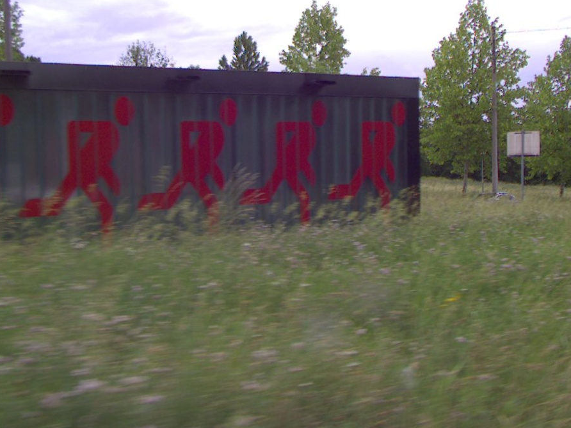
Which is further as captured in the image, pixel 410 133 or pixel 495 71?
pixel 495 71

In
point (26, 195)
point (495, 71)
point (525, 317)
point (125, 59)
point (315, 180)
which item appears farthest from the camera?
point (125, 59)

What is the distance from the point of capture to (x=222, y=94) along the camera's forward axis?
1025cm

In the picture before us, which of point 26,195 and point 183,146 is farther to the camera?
point 183,146

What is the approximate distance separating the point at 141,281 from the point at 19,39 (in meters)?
27.1

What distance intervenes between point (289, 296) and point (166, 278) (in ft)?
3.49

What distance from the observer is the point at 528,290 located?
18.2ft

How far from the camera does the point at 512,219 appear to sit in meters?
8.90

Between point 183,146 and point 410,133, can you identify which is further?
point 410,133

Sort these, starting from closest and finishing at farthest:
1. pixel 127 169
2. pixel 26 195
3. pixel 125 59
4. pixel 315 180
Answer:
pixel 26 195 → pixel 127 169 → pixel 315 180 → pixel 125 59

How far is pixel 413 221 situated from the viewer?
9.17 metres

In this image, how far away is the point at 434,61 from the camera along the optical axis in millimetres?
43864

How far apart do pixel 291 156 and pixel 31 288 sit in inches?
275

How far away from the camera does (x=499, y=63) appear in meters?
46.3

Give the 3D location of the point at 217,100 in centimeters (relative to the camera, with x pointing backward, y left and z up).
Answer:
(-1019, 111, 178)

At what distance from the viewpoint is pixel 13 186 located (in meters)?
8.88

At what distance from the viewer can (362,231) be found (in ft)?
26.4

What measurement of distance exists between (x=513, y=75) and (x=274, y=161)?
36.6m

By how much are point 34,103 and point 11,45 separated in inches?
863

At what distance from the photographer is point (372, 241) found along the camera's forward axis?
23.9ft

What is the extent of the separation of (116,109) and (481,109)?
38.2m

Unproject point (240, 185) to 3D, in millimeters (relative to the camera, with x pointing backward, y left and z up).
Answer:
(-10542, 764, 464)

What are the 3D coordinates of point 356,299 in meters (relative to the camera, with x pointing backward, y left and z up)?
(-5.11, -0.56, -0.65)
